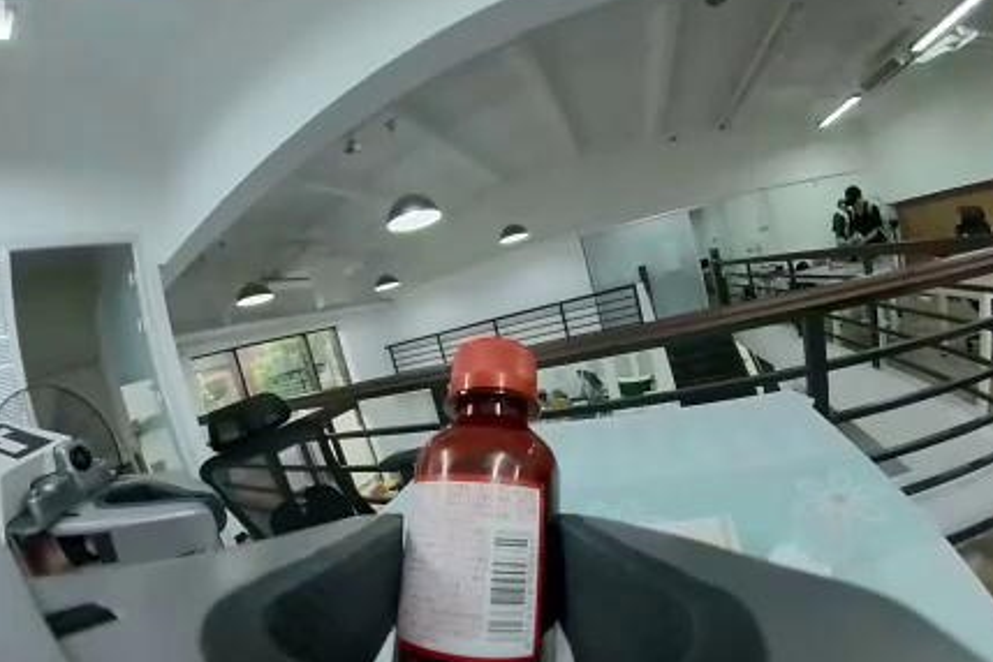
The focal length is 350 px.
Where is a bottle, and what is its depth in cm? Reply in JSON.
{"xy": [480, 519], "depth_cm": 8.0}
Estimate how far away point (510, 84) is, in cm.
354.2
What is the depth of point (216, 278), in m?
4.522
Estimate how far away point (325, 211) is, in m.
4.919
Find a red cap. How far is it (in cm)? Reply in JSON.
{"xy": [489, 362], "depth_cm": 10.5}
